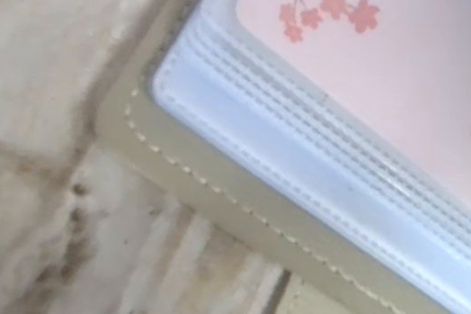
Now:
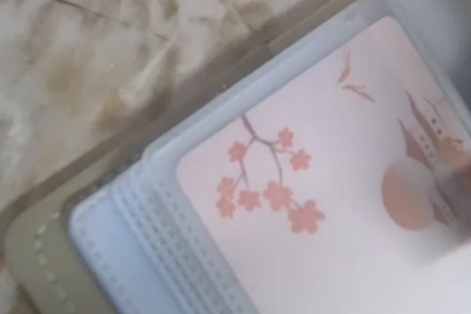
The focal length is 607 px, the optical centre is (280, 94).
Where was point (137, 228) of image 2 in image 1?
moved
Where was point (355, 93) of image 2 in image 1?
moved
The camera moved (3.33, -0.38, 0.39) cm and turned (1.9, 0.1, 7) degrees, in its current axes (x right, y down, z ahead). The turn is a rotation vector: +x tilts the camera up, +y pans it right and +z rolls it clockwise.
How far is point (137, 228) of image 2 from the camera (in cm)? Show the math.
In image 1: it moved, so can't triangulate
Depth ~ 10.0 cm
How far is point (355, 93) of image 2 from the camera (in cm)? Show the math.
In image 1: it moved, so can't triangulate
Depth ~ 11.8 cm
